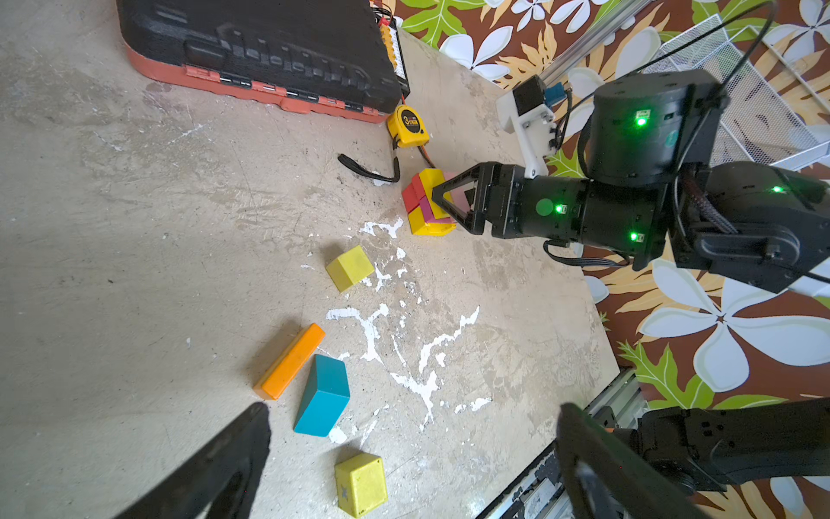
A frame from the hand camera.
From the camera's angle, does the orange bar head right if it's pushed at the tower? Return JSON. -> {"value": "yes"}
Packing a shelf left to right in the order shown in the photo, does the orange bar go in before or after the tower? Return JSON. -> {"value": "before"}
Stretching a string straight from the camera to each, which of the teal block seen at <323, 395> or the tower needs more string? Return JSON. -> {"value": "the tower"}
